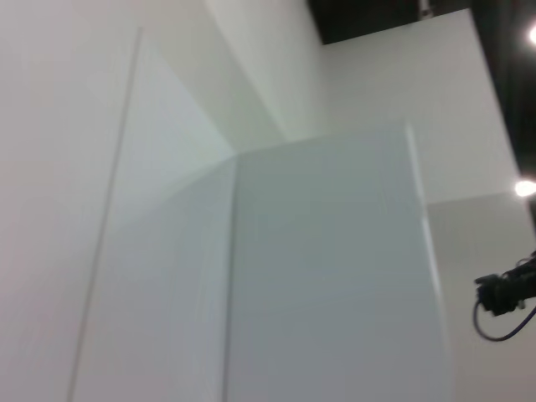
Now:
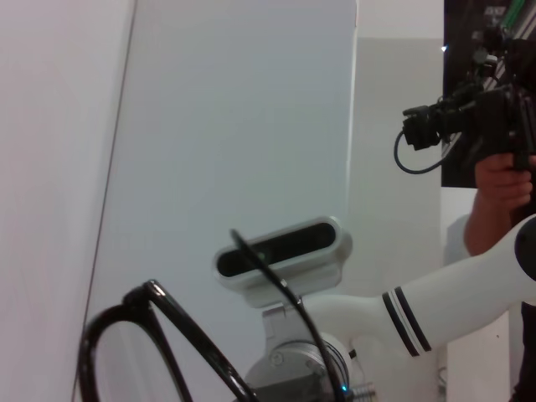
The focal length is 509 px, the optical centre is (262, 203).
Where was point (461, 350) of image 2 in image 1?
out of view
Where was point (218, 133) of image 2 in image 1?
[315, 331]
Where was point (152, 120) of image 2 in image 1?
[255, 326]
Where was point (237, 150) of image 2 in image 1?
[335, 345]
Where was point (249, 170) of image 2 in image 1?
[350, 363]
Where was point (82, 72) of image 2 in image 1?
[195, 297]
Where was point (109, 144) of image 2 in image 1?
[221, 354]
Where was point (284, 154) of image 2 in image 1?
[380, 344]
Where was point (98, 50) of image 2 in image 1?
[206, 275]
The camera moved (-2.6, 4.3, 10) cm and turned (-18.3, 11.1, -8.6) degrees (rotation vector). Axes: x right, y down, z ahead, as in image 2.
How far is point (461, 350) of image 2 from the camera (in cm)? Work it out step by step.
Same point in image 1: out of view, so can't triangulate
Depth ≈ 178.5 cm
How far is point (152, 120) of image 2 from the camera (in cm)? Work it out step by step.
Same point in image 1: (255, 326)
Lens distortion: small
Without the rotation = (255, 326) rotated by (18.3, -11.1, 8.6) degrees = (150, 152)
Parallax in y = 152 - 120 = 32 px
Pixels from centre = 152 - 203 = -51 px
Depth = (focal length × move down - pixels from centre × move ahead) / parallax = (509 × 4.3 - (-51) × 10) / 32 = (2188.7 - (-510)) / 32 = 2698.7 / 32 = 84.3 cm
